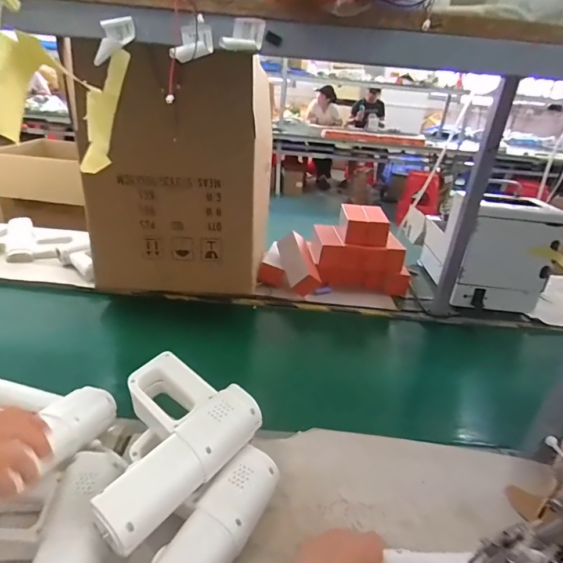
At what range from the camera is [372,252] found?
104.7 centimetres

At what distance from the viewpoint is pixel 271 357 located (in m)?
1.241

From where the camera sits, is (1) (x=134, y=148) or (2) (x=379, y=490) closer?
(2) (x=379, y=490)

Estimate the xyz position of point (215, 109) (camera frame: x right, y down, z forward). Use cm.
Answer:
(-12.7, -33.1, 76.5)

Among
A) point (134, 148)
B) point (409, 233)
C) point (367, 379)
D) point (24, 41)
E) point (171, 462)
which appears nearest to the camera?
point (24, 41)

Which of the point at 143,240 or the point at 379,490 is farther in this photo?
the point at 143,240

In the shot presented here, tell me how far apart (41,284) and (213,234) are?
0.467 metres

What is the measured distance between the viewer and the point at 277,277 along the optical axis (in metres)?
1.054

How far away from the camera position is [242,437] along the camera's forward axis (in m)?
0.497

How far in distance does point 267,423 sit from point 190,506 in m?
0.834

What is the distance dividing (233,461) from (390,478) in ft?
0.724

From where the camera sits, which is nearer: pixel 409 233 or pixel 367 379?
pixel 367 379

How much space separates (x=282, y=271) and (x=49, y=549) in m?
0.755

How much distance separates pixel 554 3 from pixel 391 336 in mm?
770

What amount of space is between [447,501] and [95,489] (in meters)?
0.443

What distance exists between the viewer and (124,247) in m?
0.865

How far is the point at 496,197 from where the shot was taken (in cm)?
106.4

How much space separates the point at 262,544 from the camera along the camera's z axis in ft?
1.565

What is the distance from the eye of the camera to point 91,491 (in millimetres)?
456

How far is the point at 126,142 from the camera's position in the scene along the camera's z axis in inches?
30.89

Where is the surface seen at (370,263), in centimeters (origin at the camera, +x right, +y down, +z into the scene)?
(23.9, -4.9, 106.4)

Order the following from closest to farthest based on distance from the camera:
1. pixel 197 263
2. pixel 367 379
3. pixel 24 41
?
pixel 24 41 → pixel 197 263 → pixel 367 379

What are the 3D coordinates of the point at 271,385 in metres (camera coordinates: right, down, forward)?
(-0.032, 0.329, 1.254)
